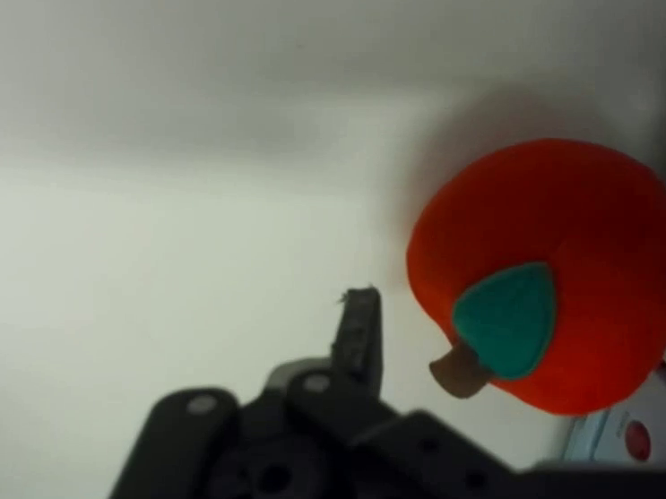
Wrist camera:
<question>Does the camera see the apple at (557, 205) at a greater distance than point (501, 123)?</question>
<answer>nope</answer>
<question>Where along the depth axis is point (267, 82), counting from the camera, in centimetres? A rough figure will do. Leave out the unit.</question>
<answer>20</answer>
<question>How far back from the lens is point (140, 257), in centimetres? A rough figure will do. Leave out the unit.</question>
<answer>22</answer>
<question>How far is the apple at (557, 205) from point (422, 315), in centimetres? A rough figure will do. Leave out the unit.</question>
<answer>8</answer>
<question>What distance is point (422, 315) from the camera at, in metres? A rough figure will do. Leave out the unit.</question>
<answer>0.24</answer>
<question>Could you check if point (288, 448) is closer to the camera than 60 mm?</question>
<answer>nope</answer>
